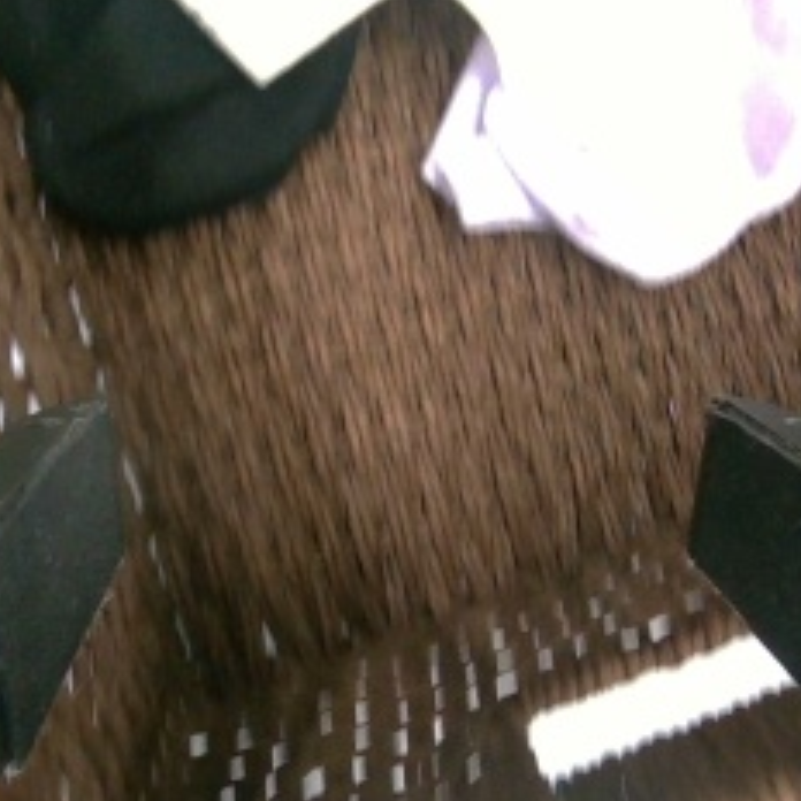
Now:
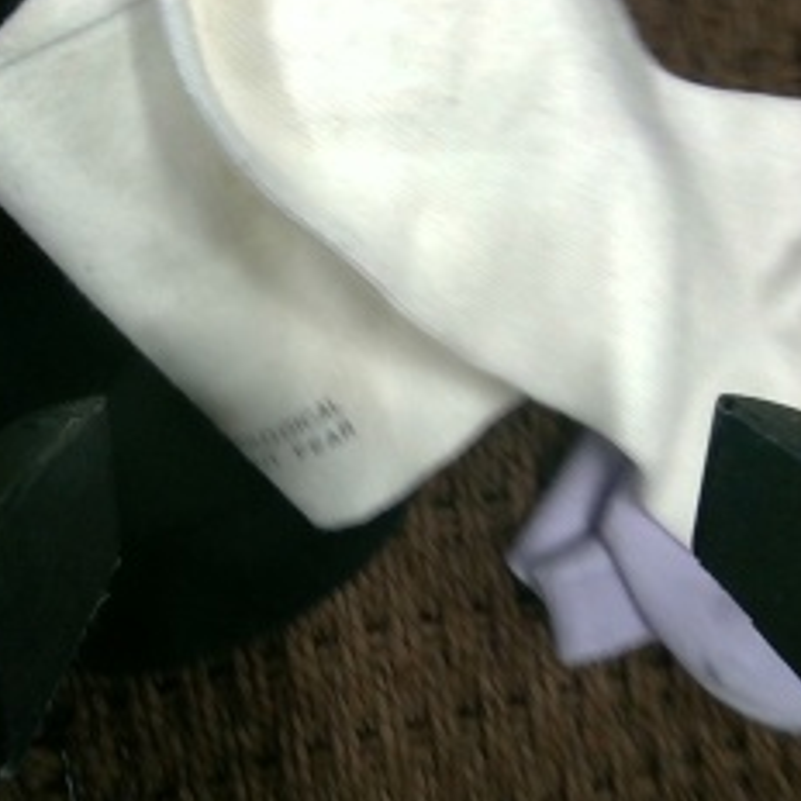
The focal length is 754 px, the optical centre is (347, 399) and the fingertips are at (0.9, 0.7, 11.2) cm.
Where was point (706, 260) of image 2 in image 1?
out of view
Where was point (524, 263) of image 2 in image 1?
out of view
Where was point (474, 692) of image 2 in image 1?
[413, 296]
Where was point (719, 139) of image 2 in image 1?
out of view
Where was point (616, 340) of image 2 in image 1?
out of view
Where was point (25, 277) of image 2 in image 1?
out of view
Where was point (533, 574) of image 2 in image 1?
[444, 182]
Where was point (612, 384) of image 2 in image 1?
out of view
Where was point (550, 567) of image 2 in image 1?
[456, 174]
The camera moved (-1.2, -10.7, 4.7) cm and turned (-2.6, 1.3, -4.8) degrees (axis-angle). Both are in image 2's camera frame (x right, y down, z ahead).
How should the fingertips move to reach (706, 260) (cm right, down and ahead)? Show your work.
Match in image 1: out of view, so can't triangulate
Depth ~ 13.9 cm
Right of the camera = (x - centre x) * depth / focal length = (706 - 347) * 13.9 / 754 = 6.6 cm
Down from the camera = (y - centre y) * depth / focal length = (260 - 399) * 13.9 / 754 = -2.6 cm
From the fingertips = (right, down, depth) - fingertips = (6.6, -2.6, 13.9) - (0.9, 0.7, 11.2) = (5.7, -3.3, 2.7) cm
Between the fingers? no
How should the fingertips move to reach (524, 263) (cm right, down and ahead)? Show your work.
Match in image 1: out of view, so can't triangulate
Depth ~ 12.2 cm
Right of the camera = (x - centre x) * depth / focal length = (524 - 347) * 12.2 / 754 = 2.9 cm
Down from the camera = (y - centre y) * depth / focal length = (263 - 399) * 12.2 / 754 = -2.2 cm
From the fingertips = (right, down, depth) - fingertips = (2.9, -2.2, 12.2) - (0.9, 0.7, 11.2) = (2.0, -2.9, 1.0) cm
Between the fingers? no
